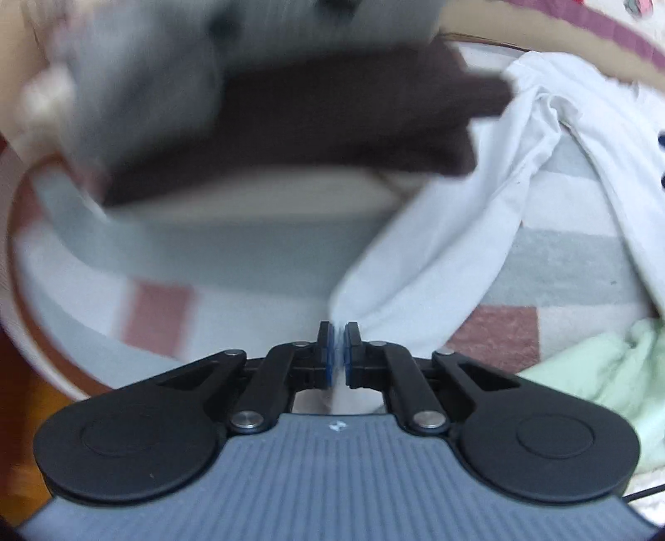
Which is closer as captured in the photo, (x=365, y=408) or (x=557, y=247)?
(x=365, y=408)

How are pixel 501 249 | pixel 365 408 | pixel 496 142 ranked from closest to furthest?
pixel 365 408
pixel 501 249
pixel 496 142

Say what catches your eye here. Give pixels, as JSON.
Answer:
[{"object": "pale green cloth", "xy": [598, 370]}]

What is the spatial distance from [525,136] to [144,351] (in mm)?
426

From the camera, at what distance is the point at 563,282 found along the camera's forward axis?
0.20 m

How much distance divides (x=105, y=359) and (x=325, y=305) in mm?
211

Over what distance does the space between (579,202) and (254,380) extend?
0.32 metres

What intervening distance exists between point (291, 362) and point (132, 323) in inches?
8.81

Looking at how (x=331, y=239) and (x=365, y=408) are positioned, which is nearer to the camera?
(x=365, y=408)

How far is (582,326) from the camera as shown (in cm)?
18.4

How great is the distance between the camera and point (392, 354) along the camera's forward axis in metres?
0.10

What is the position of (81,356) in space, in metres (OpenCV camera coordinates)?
(-0.246, 0.087, 0.213)

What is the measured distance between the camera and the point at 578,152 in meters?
0.26

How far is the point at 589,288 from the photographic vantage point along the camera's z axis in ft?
0.65

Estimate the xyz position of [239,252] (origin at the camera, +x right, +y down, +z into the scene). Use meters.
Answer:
(-0.081, -0.011, 0.249)

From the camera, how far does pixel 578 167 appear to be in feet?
0.83

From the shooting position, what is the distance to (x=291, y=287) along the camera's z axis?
0.23 metres

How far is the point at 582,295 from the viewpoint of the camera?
0.20 metres
